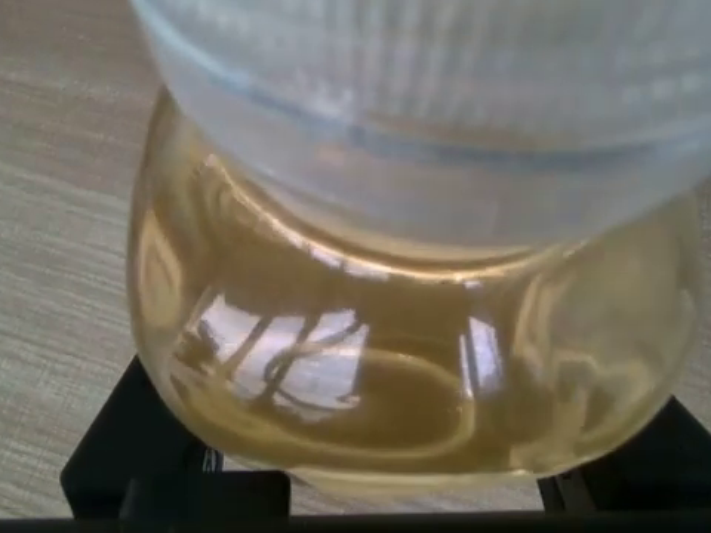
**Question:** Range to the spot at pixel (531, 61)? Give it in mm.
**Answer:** 223 mm

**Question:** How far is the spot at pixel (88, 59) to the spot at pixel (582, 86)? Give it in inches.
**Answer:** 9.3 in

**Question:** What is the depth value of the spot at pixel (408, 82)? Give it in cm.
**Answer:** 22.3 cm

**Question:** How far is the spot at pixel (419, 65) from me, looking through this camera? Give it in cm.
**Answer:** 22.4 cm

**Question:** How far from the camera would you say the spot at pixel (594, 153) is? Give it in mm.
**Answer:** 208 mm

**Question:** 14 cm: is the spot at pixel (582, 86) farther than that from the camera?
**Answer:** yep

